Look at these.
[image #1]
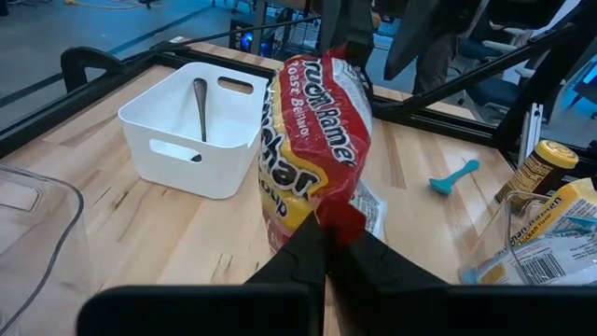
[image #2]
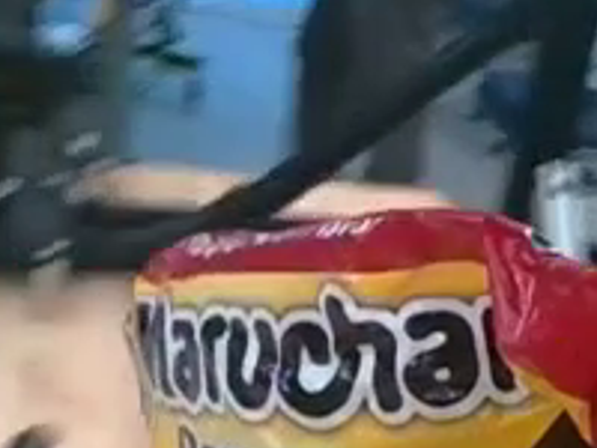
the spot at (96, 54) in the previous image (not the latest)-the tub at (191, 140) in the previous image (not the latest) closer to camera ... The tub at (191, 140) in the previous image (not the latest).
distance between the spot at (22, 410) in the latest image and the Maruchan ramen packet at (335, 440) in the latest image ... 432 mm.
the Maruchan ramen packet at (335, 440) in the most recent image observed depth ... 112 mm.
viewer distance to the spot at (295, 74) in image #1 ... 128 mm.
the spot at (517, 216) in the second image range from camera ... 682 mm.
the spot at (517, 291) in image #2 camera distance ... 97 mm.
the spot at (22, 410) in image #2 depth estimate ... 516 mm.
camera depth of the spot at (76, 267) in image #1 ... 261 mm.
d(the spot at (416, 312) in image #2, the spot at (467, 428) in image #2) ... 14 mm.
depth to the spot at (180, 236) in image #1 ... 308 mm.
